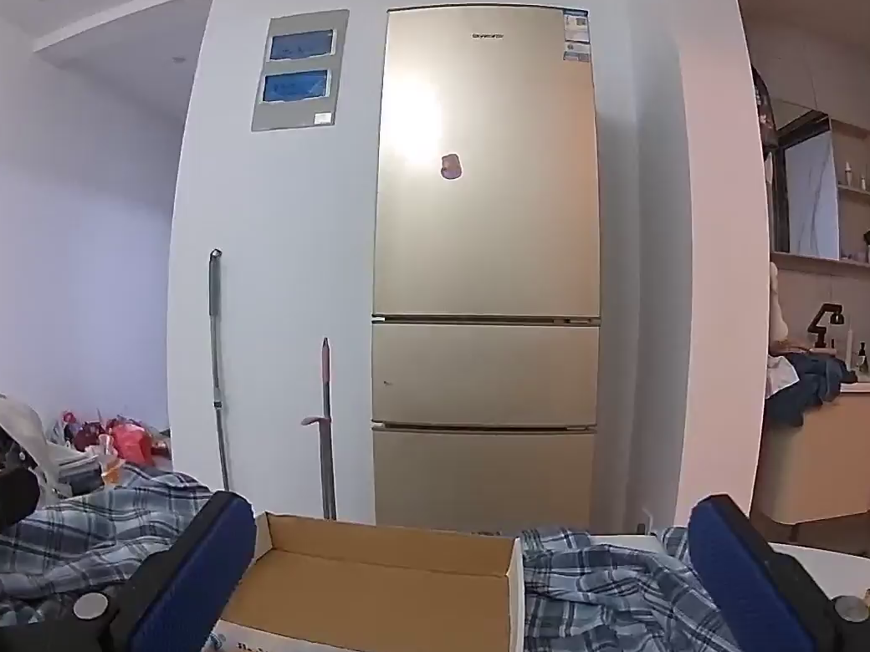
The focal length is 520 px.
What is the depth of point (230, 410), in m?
1.716
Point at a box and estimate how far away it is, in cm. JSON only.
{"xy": [388, 609], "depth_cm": 36.0}
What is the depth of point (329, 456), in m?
1.371
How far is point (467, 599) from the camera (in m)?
0.383
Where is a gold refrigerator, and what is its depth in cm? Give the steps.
Pixel: (486, 270)
Endpoints: (374, 266), (599, 269)
Span in the image = √((599 - 374)² + (269 - 266)²) = 225 px
Actual span ≈ 51.3 cm
Distance from the camera = focal length × actual span / span in the image = 520 × 51.3 / 225 = 118.6 cm
